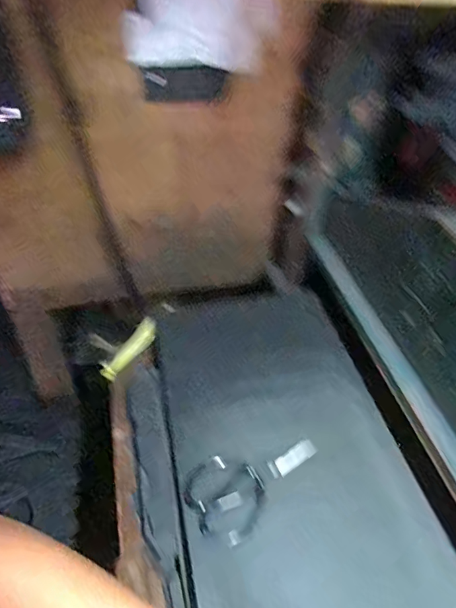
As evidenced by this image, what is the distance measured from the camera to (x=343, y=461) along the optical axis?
2.032 ft

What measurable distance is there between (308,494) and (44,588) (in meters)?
0.327

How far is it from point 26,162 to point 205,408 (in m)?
0.624

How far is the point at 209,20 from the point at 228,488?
747mm

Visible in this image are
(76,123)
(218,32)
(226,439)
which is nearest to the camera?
(226,439)

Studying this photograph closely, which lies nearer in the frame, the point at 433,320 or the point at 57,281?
the point at 433,320

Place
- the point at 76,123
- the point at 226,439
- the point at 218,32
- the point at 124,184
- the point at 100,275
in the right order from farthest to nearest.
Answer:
the point at 100,275, the point at 124,184, the point at 76,123, the point at 218,32, the point at 226,439

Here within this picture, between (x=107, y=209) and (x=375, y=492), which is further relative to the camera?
(x=107, y=209)

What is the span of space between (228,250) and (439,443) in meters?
0.790

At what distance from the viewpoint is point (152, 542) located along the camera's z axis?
1.990 ft

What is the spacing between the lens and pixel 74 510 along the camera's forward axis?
3.852ft

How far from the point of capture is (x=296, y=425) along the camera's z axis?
0.666m

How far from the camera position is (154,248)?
3.909 feet

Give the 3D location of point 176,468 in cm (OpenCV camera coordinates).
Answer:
(-7.0, 22.5, 62.1)

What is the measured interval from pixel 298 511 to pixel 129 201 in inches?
30.89

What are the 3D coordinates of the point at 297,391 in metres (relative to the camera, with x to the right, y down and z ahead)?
(0.109, 0.138, 0.715)

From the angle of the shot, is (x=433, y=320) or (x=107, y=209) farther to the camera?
(x=107, y=209)

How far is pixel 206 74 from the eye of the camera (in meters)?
0.861

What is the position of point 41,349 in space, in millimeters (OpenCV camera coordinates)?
(-510, 124, 1244)

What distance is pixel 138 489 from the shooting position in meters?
0.652

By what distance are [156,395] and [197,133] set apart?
0.571 metres

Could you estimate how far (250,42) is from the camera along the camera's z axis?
826 millimetres

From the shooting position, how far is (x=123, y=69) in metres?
0.801
